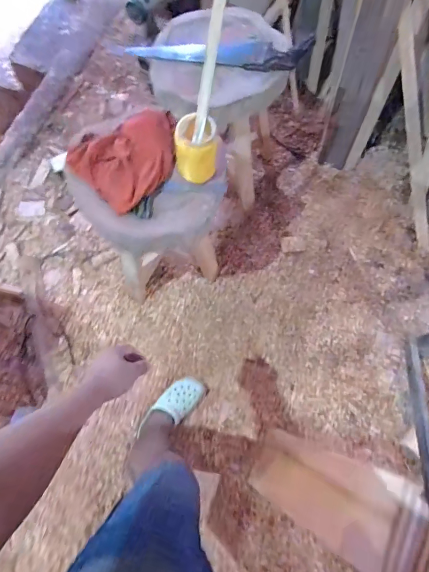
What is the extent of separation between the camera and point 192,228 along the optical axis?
915 millimetres

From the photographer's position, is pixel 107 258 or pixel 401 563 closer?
pixel 401 563

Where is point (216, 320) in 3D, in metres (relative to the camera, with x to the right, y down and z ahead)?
(0.007, 0.130, 1.392)

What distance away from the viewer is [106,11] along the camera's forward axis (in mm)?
1921

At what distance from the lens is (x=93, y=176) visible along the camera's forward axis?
2.959ft

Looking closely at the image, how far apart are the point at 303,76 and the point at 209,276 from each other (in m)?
1.03

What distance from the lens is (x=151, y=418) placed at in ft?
4.03

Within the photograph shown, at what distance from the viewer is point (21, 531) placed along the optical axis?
1.16 meters

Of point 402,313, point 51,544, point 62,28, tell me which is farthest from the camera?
point 62,28

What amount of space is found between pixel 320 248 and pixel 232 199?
16.92 inches

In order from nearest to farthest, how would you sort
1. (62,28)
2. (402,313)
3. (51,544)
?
1. (51,544)
2. (402,313)
3. (62,28)

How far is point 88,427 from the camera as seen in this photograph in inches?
49.62

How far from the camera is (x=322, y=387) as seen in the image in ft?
4.33

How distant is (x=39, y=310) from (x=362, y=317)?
4.013 ft

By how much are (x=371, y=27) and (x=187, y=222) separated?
1102 millimetres

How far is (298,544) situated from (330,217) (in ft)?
3.95

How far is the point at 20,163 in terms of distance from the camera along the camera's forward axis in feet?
5.19

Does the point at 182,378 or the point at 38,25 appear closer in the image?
the point at 182,378

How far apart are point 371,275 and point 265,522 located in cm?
97.0

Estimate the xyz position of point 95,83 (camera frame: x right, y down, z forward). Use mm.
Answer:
(-577, -984, 1765)

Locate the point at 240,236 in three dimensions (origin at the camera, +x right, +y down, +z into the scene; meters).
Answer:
(0.109, -0.206, 1.507)

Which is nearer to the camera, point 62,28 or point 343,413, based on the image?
point 343,413

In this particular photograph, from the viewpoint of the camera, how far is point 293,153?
63.87 inches
